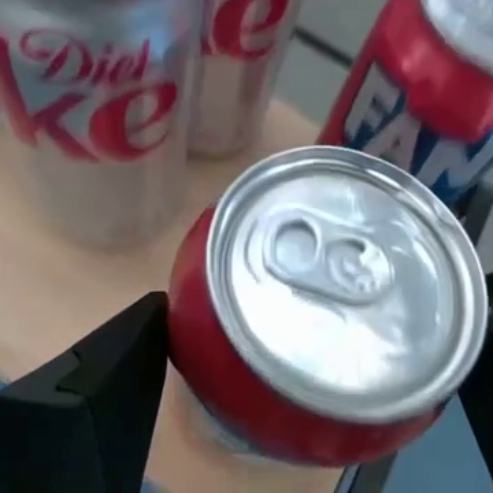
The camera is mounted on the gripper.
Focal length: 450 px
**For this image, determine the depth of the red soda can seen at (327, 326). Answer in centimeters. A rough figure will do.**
8 centimeters

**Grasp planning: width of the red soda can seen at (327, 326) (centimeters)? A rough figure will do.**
6 centimeters

